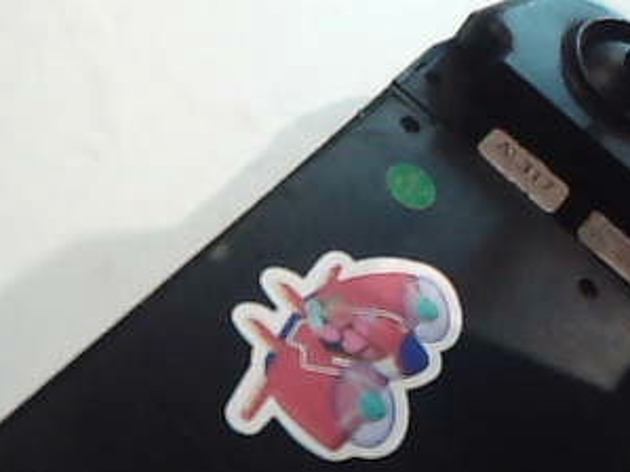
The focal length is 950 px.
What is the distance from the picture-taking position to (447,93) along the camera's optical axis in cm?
19.8

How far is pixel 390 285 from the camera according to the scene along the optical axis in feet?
0.55

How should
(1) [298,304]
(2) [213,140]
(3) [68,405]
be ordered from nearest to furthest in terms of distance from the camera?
1. (3) [68,405]
2. (1) [298,304]
3. (2) [213,140]

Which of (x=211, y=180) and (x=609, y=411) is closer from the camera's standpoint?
(x=609, y=411)

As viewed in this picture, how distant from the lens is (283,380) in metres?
0.15

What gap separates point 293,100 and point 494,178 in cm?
5.0

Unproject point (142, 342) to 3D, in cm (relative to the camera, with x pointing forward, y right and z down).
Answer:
(14.0, -2.6, 1.6)

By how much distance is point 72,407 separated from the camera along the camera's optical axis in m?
0.13

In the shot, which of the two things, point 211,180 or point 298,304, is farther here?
point 211,180

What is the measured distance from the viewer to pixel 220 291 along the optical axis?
0.15m

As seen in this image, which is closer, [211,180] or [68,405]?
[68,405]

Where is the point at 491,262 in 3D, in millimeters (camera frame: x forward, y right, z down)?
(179, 32, 5)

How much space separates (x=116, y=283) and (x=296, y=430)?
5.0 cm

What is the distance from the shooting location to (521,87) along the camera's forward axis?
0.20m

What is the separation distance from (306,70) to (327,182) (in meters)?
0.06

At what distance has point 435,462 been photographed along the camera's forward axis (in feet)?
0.49

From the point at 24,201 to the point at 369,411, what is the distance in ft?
0.24

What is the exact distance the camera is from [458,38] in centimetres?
20.6

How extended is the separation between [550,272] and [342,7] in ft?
0.29

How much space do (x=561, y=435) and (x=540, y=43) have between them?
81mm

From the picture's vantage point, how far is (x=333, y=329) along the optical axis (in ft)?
0.51

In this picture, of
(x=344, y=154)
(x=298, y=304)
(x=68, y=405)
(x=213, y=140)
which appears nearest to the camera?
(x=68, y=405)

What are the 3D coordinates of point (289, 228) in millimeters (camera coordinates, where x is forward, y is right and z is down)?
(164, -4, -1)
